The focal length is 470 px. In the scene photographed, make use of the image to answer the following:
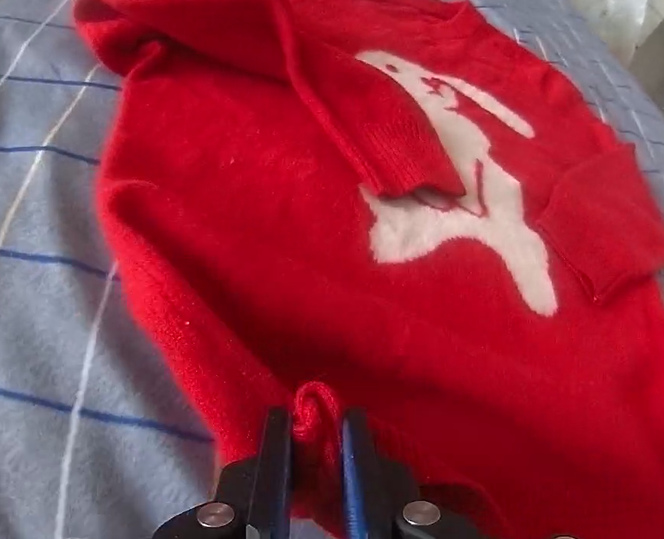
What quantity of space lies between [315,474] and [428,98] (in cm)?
25.9

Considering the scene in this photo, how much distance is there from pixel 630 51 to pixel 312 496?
1.989m

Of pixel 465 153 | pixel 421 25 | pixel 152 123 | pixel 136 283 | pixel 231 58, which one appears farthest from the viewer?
pixel 421 25

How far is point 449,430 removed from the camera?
0.527 feet

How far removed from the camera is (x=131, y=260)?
14.1 centimetres

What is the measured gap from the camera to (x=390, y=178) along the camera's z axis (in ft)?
0.731

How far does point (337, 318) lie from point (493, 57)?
0.328 meters

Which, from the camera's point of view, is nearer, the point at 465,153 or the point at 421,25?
the point at 465,153

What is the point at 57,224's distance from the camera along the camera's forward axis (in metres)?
0.159

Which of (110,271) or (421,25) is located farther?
(421,25)

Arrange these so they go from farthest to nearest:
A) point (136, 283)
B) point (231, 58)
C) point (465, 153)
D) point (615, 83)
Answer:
point (615, 83), point (465, 153), point (231, 58), point (136, 283)

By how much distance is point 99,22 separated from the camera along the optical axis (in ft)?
0.662

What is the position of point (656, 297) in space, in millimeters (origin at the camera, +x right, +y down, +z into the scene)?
(227, 15, 276)

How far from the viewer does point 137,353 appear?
0.148 meters

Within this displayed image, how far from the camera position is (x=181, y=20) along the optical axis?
21.0 centimetres

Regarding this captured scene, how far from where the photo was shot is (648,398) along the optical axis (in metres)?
0.219

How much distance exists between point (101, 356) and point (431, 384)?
11.4 cm

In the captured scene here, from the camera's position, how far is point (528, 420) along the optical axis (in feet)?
0.561

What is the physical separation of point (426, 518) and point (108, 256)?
14.3 centimetres

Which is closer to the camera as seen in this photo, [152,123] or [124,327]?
[124,327]

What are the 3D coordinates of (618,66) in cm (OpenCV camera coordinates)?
(42.2, -30.4, 56.1)

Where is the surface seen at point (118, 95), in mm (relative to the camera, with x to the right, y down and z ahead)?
(-103, -87, 206)

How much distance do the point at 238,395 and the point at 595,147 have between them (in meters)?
0.383
